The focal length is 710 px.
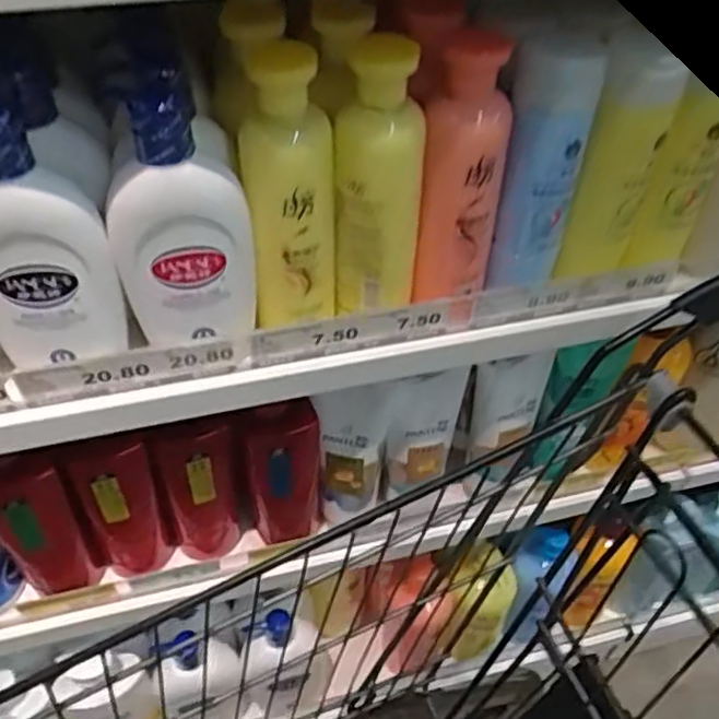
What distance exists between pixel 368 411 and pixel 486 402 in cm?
12.4

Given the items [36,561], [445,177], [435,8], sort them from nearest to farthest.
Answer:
[435,8]
[445,177]
[36,561]

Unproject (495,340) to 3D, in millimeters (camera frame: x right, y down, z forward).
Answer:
(112, -16, 587)

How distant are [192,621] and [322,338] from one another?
0.478m

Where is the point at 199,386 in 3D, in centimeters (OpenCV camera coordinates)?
(-12.2, 2.0, 54.5)

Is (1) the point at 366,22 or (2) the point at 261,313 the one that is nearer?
(1) the point at 366,22

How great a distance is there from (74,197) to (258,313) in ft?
0.500

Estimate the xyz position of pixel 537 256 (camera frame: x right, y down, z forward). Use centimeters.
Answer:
(14.0, -8.1, 56.3)

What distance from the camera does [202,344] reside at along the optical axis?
52.5 centimetres

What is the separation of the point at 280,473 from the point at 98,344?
0.748 feet

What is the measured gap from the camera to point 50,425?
52.9 cm

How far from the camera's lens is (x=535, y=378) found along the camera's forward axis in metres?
0.710

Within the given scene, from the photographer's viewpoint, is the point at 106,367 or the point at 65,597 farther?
the point at 65,597

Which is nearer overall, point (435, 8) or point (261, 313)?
point (435, 8)

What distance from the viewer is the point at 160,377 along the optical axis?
533 mm

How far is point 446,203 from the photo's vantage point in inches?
20.10

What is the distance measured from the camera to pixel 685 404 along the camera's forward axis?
446mm

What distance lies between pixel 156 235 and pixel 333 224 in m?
0.136

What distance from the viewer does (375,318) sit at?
551mm

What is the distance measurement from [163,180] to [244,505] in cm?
42.6

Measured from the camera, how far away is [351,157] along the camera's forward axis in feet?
1.584

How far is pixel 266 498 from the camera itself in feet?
2.393

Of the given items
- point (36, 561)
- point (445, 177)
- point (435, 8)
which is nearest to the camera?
point (435, 8)
